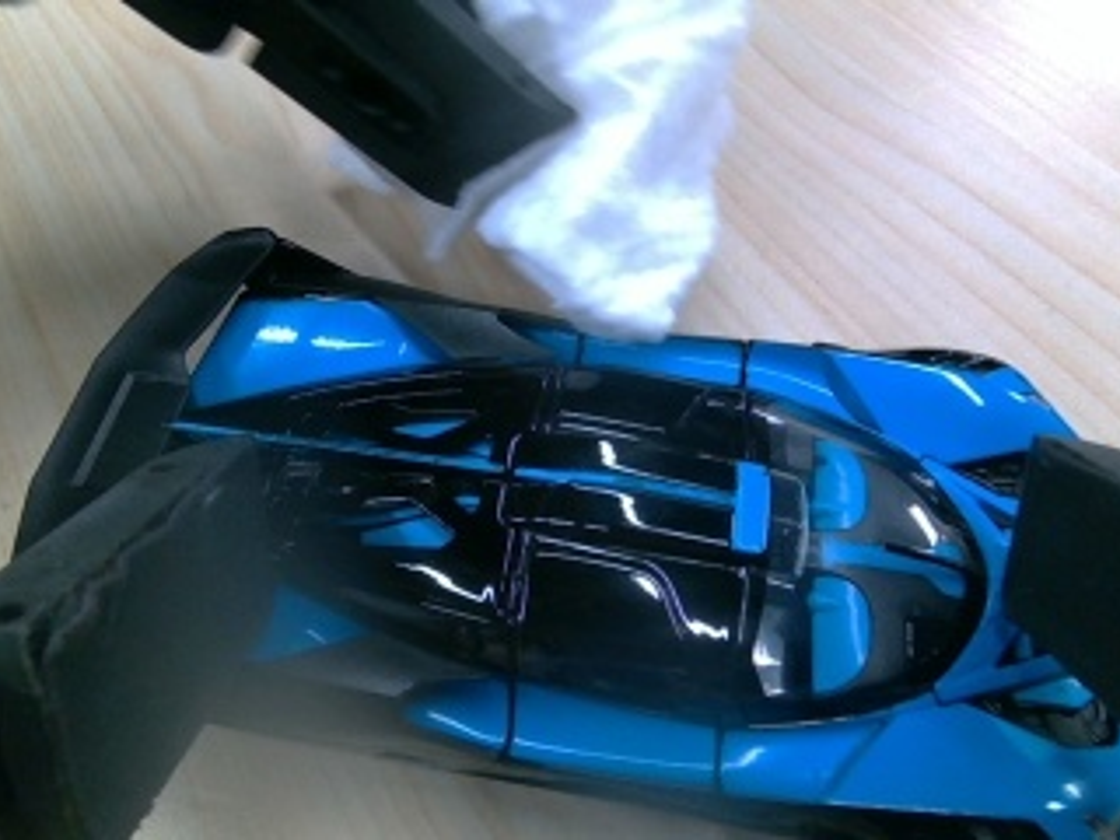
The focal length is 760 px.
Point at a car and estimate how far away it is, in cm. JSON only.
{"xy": [635, 551], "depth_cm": 8.8}
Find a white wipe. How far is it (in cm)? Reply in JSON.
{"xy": [596, 208], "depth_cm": 10.4}
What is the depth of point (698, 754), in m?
0.087
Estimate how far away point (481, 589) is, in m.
0.090
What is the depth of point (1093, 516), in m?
0.073
